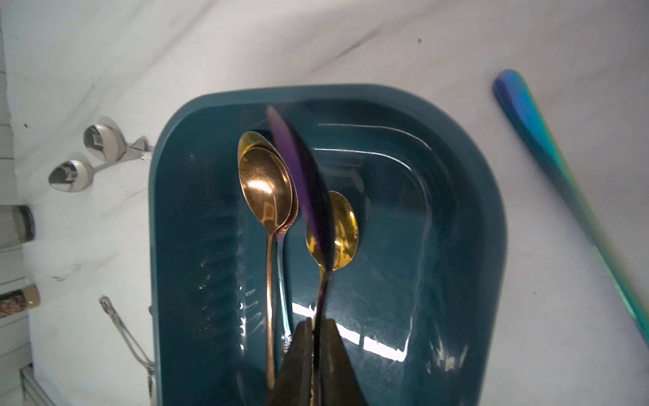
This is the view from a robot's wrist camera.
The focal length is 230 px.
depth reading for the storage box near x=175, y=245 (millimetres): 143
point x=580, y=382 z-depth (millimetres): 112
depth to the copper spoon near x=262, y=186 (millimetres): 142
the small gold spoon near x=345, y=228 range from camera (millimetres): 134
